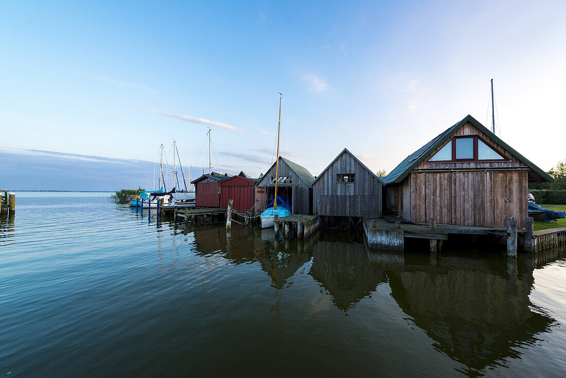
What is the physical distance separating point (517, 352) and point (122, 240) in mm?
23175

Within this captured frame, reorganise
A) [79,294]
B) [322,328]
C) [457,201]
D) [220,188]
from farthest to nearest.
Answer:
[220,188] > [457,201] > [79,294] > [322,328]

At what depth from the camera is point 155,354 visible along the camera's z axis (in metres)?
5.00

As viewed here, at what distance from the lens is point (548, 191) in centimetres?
3344

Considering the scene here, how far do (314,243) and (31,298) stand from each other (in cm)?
1534

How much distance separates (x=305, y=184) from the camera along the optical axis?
2480 cm

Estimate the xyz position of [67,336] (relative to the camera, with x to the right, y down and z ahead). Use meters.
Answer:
(-5.85, 4.00, 5.65)

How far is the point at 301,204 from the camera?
25.0m

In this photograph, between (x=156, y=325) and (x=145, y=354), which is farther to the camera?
(x=156, y=325)

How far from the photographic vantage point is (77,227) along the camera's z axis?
2380 cm

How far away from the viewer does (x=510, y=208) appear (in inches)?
526

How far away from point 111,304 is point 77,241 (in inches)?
562

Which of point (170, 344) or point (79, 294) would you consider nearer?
point (170, 344)

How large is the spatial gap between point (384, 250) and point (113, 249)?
61.3ft

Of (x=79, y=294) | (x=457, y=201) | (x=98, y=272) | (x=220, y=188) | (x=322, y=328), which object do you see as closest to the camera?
(x=322, y=328)

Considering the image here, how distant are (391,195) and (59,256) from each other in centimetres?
2721

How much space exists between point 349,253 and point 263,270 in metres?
6.52

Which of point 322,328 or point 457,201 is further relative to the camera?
point 457,201

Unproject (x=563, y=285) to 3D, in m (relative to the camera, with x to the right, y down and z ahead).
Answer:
(12.08, 4.13, 8.97)

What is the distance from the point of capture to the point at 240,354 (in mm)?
5039

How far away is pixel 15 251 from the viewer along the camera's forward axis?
45.3 feet

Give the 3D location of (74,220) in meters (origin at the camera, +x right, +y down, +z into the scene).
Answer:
(-29.60, 4.49, 29.56)

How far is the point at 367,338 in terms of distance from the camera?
223 inches
